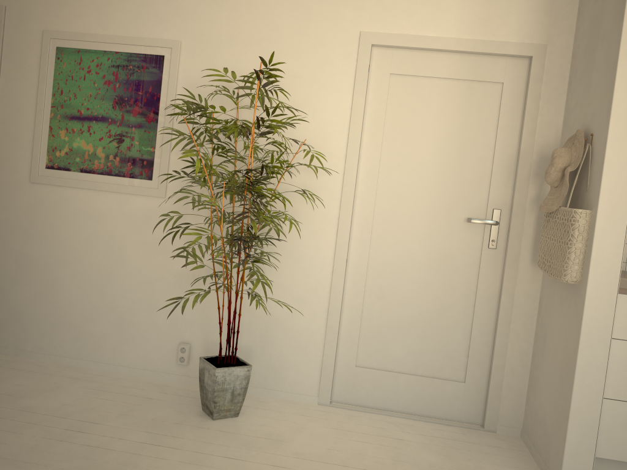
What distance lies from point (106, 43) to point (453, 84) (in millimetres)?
1940

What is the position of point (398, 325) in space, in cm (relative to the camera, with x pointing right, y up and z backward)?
(46, -51, -295)

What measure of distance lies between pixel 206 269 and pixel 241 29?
134 cm

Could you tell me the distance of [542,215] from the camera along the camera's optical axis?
2.81 meters

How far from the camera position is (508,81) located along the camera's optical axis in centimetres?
283

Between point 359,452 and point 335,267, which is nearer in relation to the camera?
point 359,452

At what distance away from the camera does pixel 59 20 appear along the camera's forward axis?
311 centimetres

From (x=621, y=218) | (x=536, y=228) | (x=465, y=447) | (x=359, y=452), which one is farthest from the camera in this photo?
(x=536, y=228)

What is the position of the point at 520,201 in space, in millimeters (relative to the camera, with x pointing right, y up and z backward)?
(1071, 155, -2806)

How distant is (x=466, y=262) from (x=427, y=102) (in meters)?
0.88

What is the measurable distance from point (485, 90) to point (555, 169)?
2.13ft

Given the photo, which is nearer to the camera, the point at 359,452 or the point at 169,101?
the point at 359,452

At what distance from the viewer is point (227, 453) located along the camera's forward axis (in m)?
2.30

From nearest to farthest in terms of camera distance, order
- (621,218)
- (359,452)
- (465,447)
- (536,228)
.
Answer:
(621,218)
(359,452)
(465,447)
(536,228)

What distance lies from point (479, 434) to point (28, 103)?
311cm

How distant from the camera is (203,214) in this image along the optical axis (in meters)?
3.04

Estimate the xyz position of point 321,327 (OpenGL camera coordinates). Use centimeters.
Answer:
(5, -53, -297)

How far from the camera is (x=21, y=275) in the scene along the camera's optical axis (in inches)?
126

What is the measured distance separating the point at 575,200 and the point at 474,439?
128 cm

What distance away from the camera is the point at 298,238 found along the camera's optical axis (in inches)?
117

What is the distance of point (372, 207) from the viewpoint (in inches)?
116

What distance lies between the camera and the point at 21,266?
319cm
